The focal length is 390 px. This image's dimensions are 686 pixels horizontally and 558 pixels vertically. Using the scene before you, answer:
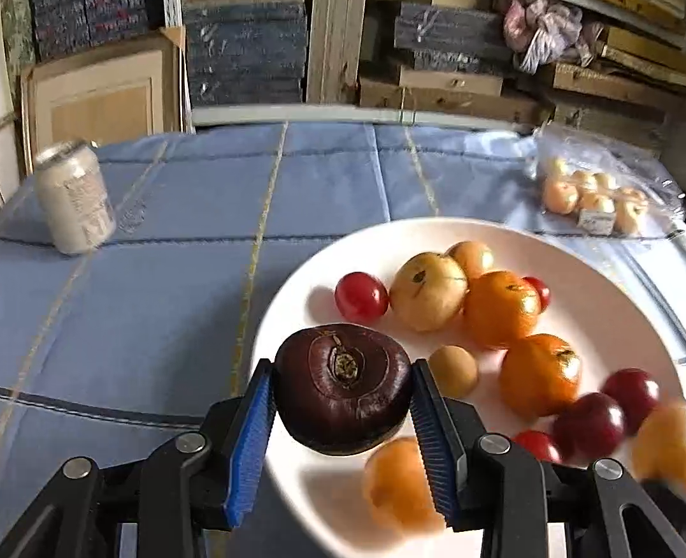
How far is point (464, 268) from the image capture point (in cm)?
23.8

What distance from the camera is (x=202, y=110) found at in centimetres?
115.6

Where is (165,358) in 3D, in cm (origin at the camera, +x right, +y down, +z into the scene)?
(-11.0, 5.0, 22.3)

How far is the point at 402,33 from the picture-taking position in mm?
1017

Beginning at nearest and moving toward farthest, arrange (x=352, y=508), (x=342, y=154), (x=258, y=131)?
(x=352, y=508)
(x=342, y=154)
(x=258, y=131)

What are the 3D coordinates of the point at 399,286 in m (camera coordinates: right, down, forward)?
(0.033, 0.005, 0.227)

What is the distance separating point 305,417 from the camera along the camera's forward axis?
105 millimetres

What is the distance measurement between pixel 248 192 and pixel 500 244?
238 millimetres

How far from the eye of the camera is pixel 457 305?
0.715 feet

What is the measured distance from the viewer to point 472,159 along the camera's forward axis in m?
0.443

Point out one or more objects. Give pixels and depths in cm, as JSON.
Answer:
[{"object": "dark purple-brown fruit", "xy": [343, 388], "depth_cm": 10.8}, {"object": "blue checked tablecloth", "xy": [87, 333], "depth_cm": 23.1}, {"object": "drink can", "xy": [74, 198], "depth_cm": 26.1}, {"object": "white plate", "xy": [609, 294], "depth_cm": 23.6}]

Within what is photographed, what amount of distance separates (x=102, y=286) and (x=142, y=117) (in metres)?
1.004

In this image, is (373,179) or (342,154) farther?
(342,154)

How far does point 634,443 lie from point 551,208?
0.266m

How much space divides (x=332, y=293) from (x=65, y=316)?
0.202 metres

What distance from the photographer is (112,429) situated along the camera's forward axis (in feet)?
0.601

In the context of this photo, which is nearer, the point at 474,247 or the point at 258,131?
the point at 474,247

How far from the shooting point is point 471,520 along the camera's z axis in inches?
2.59
